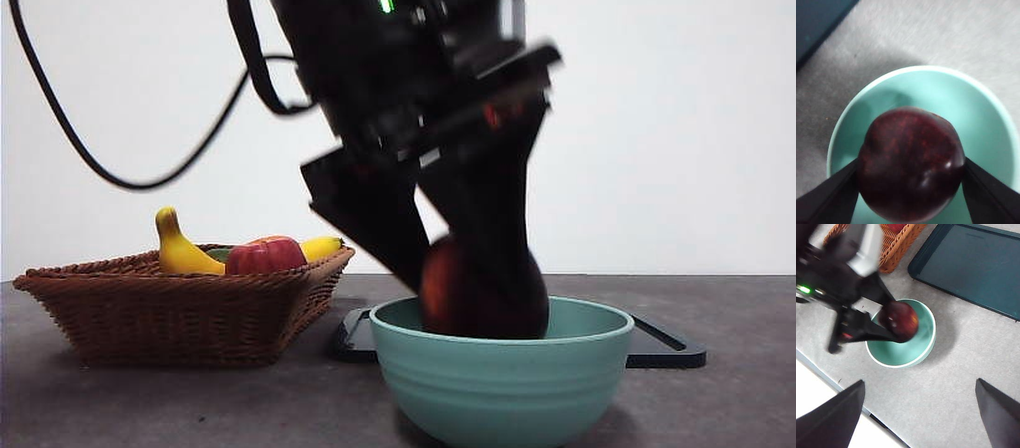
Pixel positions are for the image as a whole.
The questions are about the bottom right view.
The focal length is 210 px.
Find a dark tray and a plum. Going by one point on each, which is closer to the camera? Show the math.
Dark tray: at (991, 268), depth ≈ 39.1 cm
Plum: at (899, 321), depth ≈ 28.5 cm
Comparison: 28.5 < 39.1
Closer to the camera: plum
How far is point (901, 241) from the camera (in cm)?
41.2
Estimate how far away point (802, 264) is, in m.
0.197
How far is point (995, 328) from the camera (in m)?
0.349
